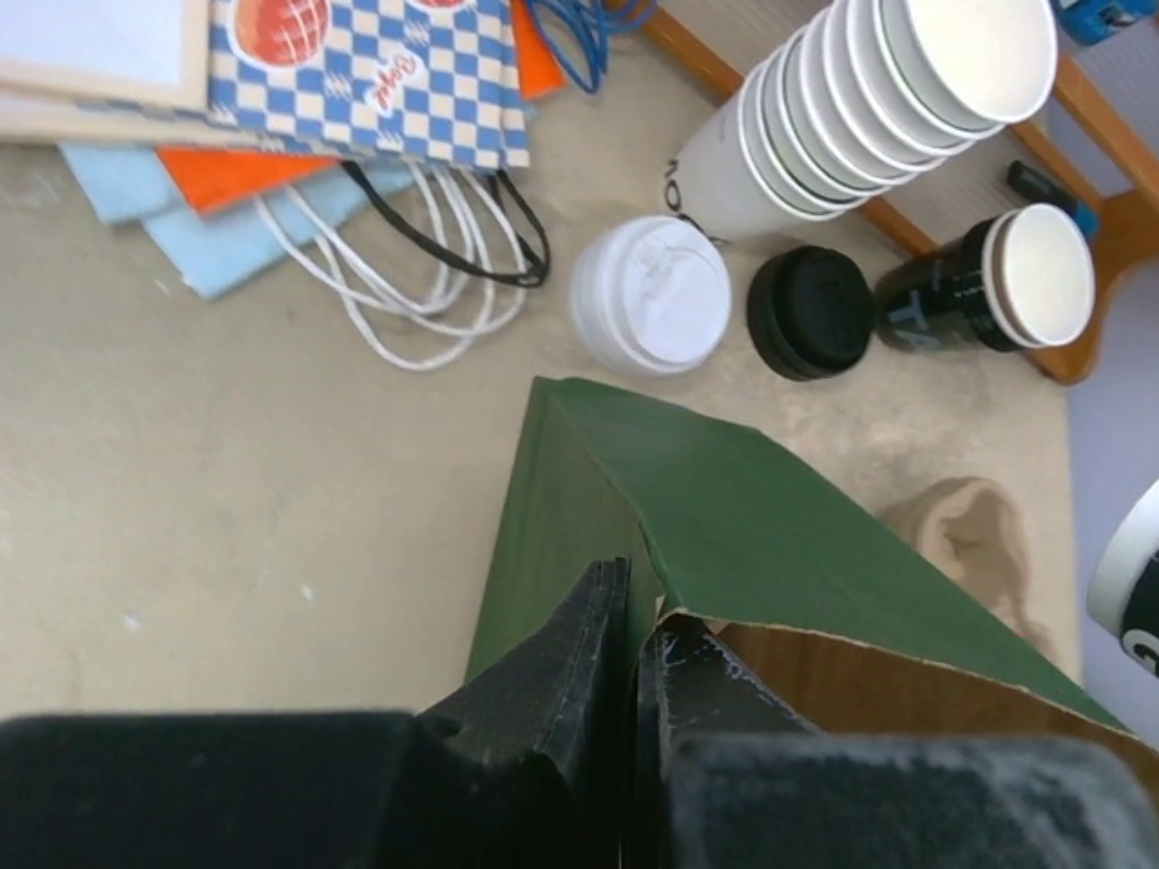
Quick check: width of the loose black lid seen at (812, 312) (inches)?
3.5
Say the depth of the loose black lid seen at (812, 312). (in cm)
50.1
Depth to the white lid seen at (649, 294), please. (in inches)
17.0
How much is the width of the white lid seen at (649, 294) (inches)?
3.7
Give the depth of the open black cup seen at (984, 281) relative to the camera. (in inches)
18.6
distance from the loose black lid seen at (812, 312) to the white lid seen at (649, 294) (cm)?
12.4
